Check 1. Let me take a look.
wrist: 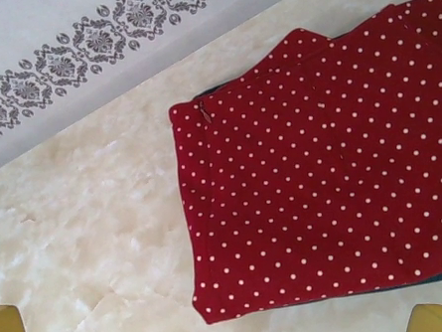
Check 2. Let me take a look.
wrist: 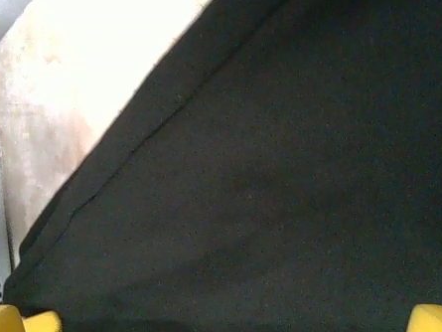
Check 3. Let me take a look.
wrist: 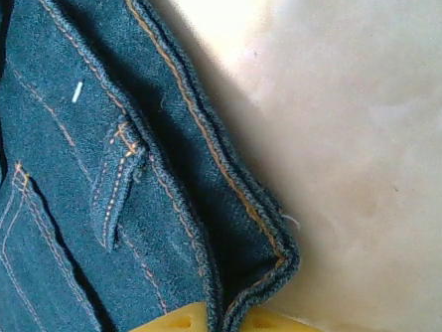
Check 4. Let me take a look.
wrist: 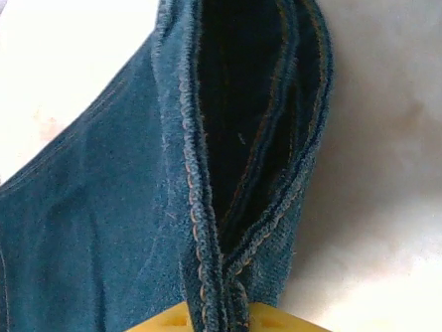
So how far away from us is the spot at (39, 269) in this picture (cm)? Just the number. 32.4
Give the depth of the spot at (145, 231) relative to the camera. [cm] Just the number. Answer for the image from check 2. 23.8
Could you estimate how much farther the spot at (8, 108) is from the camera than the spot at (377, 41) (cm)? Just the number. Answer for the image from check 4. 36.3
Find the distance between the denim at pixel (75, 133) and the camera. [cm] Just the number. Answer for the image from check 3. 12.6
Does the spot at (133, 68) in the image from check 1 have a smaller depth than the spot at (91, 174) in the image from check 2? No
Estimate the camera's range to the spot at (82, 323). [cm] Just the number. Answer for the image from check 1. 38.9
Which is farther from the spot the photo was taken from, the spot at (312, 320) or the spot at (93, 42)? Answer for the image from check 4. spot at (93, 42)
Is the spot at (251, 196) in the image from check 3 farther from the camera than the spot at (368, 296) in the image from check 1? No
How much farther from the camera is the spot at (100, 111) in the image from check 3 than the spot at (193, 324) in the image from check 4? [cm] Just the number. 3.5
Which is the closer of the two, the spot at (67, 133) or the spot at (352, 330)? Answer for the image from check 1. spot at (352, 330)
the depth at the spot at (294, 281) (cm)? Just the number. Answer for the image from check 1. 24.9
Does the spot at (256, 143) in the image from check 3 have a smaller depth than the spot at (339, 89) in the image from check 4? Yes
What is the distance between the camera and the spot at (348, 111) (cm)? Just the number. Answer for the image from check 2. 14.4
